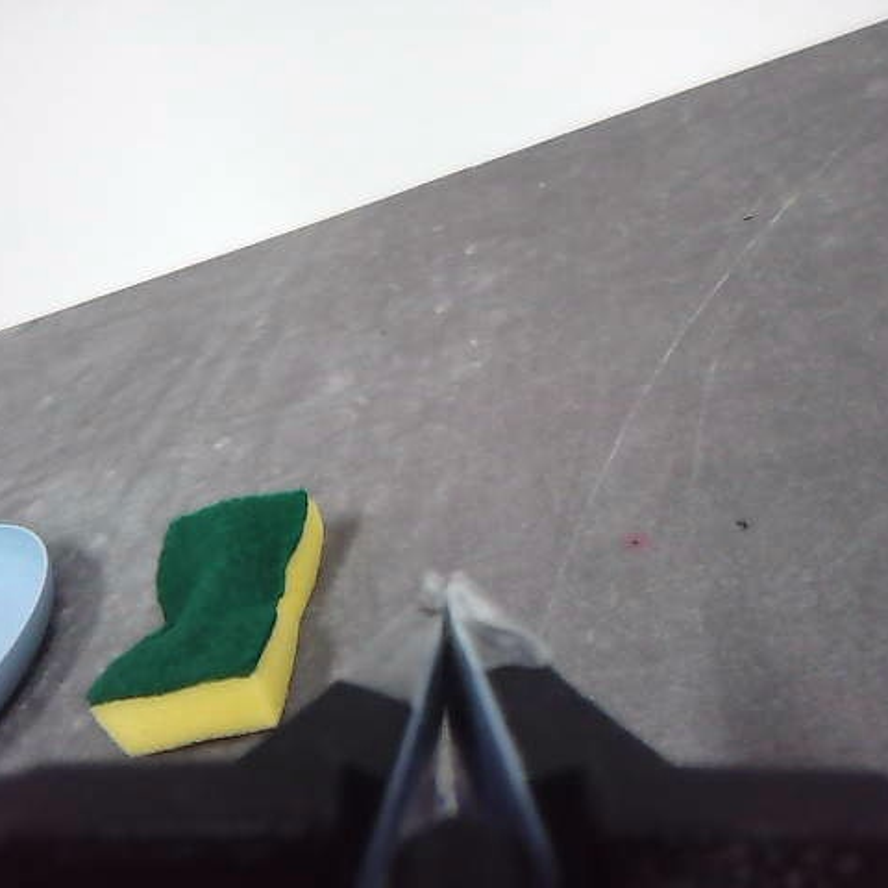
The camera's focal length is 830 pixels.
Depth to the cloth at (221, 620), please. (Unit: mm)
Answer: 291 millimeters.
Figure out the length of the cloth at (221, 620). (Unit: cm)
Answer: 10.9 centimeters.
